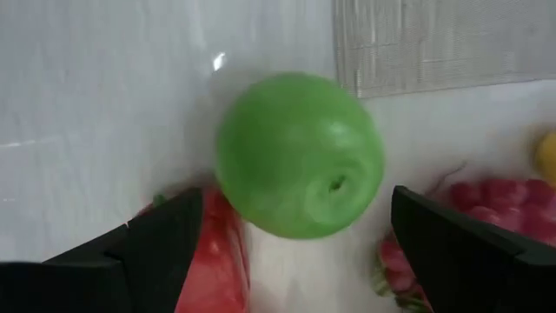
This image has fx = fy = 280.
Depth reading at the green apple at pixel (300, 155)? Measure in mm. 104 millimetres
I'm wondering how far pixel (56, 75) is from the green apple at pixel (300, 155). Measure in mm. 165 millimetres
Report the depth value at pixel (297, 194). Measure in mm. 107 millimetres
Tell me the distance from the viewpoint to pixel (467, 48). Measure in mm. 179 millimetres
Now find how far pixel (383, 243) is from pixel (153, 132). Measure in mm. 167 millimetres
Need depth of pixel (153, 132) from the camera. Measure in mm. 181 millimetres
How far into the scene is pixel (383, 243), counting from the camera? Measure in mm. 186 millimetres
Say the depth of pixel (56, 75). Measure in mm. 170 millimetres
